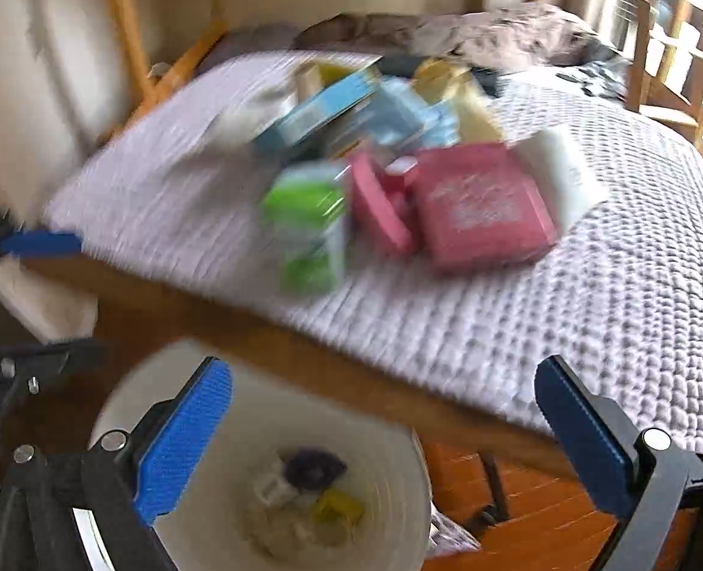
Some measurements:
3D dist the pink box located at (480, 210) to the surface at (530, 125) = 6.6 inches.
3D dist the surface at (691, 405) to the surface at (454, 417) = 4.8 inches.
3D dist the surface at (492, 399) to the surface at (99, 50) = 74.2 inches.
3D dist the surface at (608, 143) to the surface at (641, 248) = 5.4 inches.
